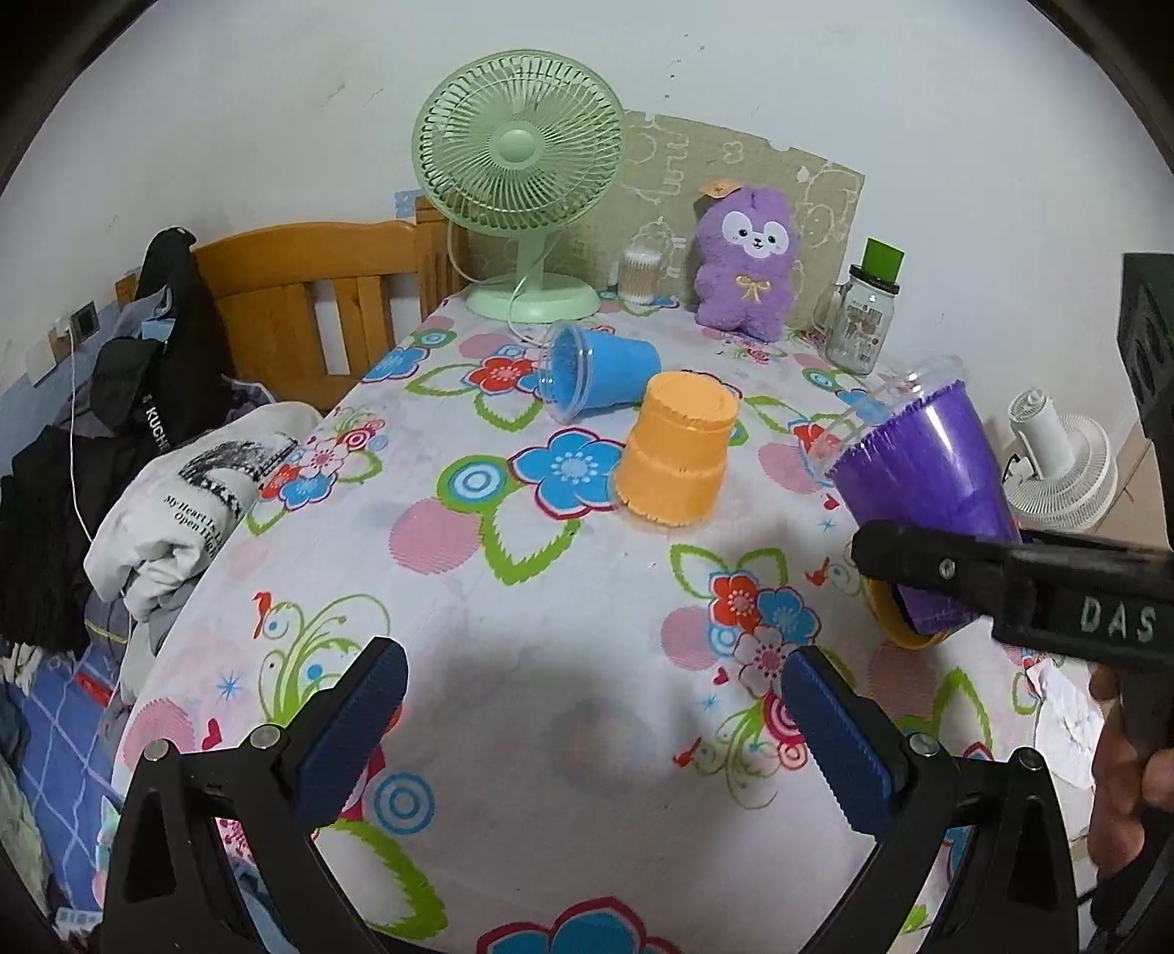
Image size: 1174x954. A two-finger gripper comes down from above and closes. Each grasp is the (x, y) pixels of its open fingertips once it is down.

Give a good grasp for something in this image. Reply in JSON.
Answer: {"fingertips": [[615, 424], [743, 460]]}

